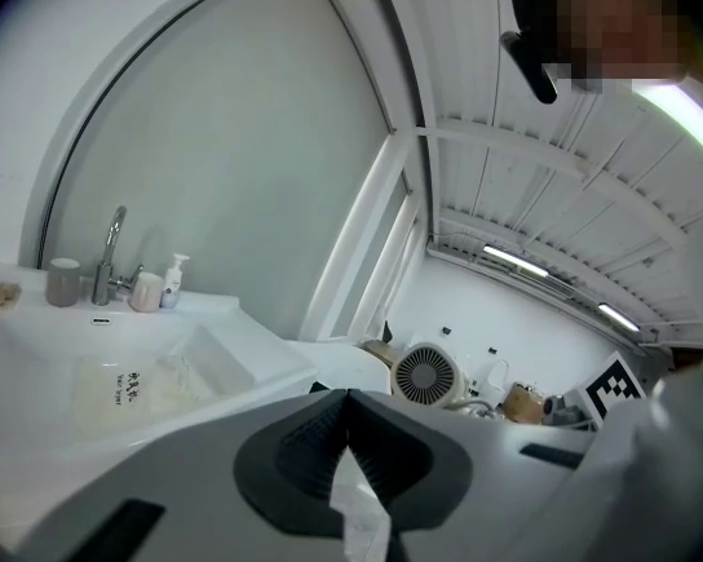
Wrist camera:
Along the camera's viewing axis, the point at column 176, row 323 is 46.3 centimeters out.
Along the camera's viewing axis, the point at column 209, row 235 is 70.6 centimeters out.
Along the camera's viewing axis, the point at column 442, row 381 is 15.7 centimeters out.
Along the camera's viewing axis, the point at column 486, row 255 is 381.0 centimeters out.
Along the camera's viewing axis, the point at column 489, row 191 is 228.2 centimeters out.
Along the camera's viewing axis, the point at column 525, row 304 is 360.1 centimeters out.
